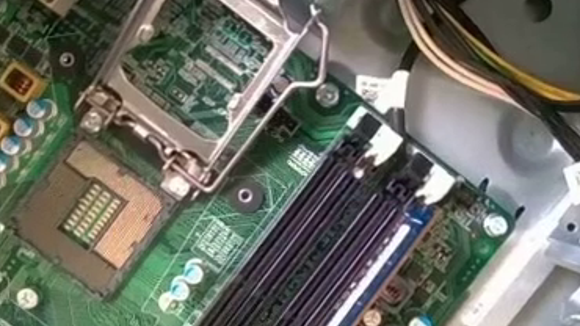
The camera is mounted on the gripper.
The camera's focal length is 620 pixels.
[INFO] the open processor socket located at (x=99, y=209) width estimate: 4.0 centimetres
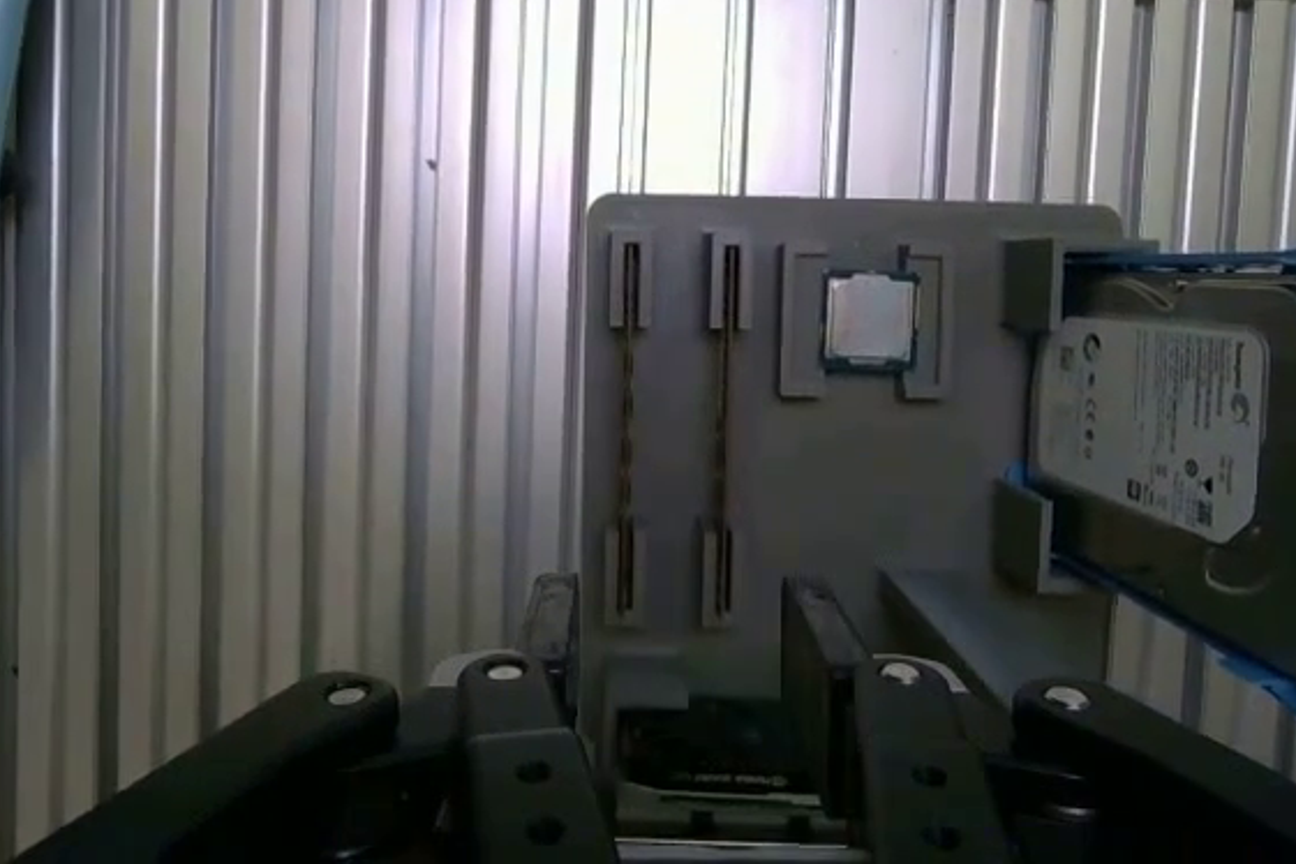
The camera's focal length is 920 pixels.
[INFO] the small square silver processor located at (x=872, y=315) width estimate: 3.3 centimetres
